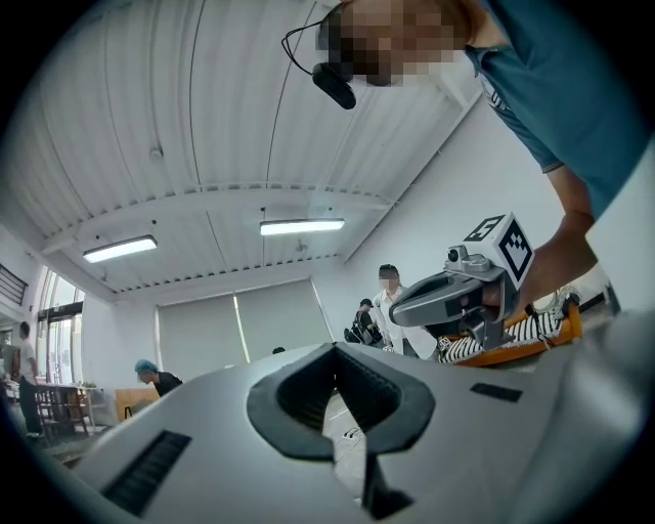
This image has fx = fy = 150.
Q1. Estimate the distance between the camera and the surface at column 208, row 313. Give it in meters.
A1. Measured from the camera, the surface at column 208, row 313 is 2.5 m away.

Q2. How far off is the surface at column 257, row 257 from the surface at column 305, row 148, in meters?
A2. The distance of the surface at column 305, row 148 from the surface at column 257, row 257 is about 2.1 m.

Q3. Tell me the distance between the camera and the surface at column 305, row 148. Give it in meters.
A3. The surface at column 305, row 148 has a depth from the camera of 1.4 m.

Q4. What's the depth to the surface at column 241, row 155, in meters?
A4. The depth of the surface at column 241, row 155 is 1.2 m.

